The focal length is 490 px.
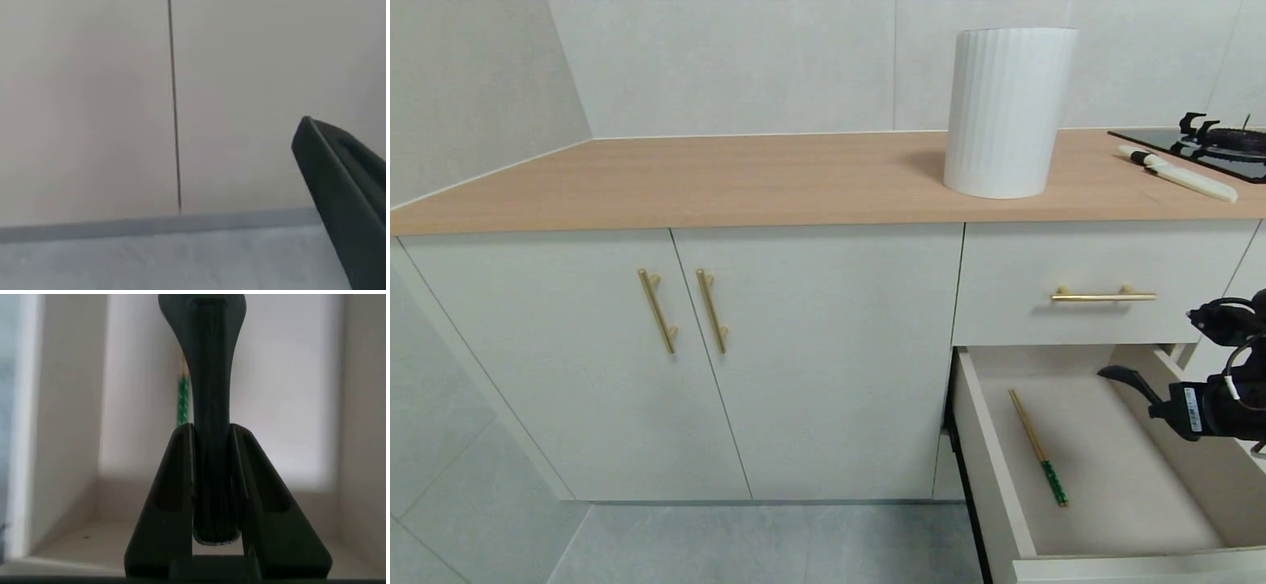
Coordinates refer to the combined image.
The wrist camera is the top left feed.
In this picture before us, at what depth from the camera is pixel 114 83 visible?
658mm

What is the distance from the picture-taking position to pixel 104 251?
94.5 cm

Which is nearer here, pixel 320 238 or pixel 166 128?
pixel 166 128

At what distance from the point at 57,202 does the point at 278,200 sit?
369 millimetres

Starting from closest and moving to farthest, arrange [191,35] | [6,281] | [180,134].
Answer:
[191,35]
[180,134]
[6,281]

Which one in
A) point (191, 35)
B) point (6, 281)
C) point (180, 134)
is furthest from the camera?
point (6, 281)

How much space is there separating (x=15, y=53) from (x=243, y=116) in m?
0.33

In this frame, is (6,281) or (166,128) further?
(6,281)

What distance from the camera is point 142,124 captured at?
71.4cm

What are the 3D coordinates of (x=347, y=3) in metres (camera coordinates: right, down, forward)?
(0.174, -0.164, 0.629)

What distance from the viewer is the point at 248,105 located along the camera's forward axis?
28.28 inches

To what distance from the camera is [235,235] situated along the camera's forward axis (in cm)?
98.2

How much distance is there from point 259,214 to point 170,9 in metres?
0.49

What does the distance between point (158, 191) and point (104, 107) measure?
201mm

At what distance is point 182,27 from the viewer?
0.62 meters

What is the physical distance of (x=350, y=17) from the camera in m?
0.64

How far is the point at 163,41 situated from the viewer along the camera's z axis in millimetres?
625

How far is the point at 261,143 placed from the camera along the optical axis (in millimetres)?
771

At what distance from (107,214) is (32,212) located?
0.430 feet

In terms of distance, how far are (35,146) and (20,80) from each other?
122 mm

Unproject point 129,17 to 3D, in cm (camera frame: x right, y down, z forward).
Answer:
(-7.7, -15.4, 59.4)

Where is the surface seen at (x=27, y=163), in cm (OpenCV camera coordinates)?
(-25.6, 2.8, 73.2)
